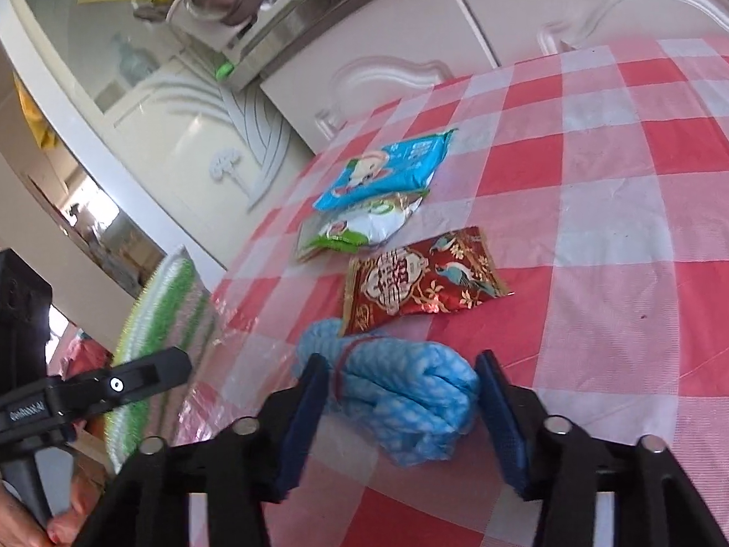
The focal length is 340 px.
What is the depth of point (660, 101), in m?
0.158
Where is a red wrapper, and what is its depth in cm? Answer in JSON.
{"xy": [447, 273], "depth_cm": 15.6}
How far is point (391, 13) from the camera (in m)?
0.328
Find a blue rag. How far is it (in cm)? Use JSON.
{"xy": [412, 393], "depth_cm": 9.8}
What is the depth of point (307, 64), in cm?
44.1
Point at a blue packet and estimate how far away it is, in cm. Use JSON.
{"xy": [406, 165], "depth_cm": 24.1}
